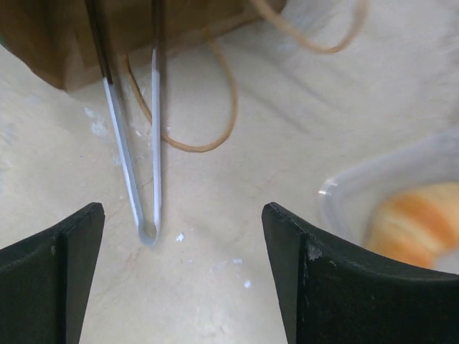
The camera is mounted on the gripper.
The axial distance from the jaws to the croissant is 1.2 inches.
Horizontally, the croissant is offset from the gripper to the right.
